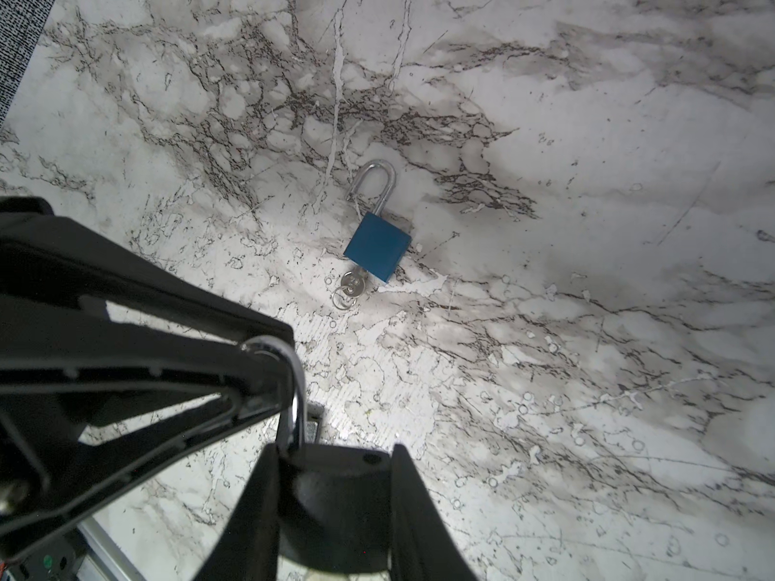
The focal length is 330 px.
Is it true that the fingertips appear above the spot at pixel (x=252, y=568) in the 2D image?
yes
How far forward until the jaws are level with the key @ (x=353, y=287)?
14.5 cm
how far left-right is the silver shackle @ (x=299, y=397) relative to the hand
1.2 cm left
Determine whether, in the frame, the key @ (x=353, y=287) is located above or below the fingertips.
above
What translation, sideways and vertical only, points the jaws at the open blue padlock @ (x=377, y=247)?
2.7 cm right, then 0.4 cm up
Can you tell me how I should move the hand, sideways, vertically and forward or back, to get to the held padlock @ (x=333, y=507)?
0.1 cm left, then 0.1 cm down, then 1.1 cm back
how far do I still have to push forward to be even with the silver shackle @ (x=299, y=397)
1.0 cm
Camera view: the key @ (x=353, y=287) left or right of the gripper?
right
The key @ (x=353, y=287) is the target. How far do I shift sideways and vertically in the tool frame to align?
1.1 cm right, then 2.3 cm down
